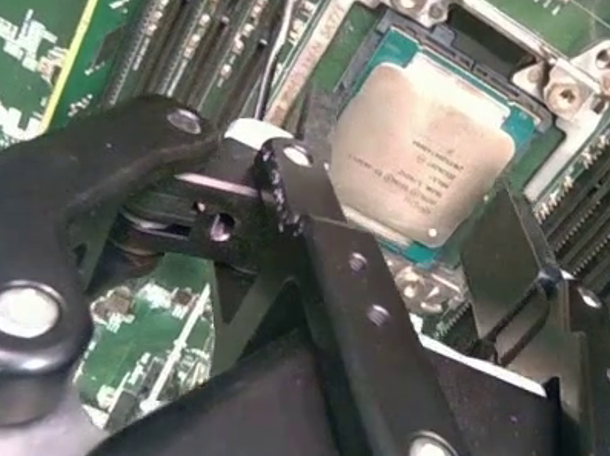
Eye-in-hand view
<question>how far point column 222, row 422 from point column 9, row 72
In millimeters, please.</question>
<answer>139</answer>
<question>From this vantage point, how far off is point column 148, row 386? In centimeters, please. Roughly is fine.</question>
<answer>22</answer>
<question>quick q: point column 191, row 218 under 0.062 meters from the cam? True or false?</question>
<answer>false</answer>
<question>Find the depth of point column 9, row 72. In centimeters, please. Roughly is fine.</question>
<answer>17</answer>
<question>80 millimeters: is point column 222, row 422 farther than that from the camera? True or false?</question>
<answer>false</answer>
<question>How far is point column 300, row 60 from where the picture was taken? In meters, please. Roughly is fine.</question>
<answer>0.15</answer>
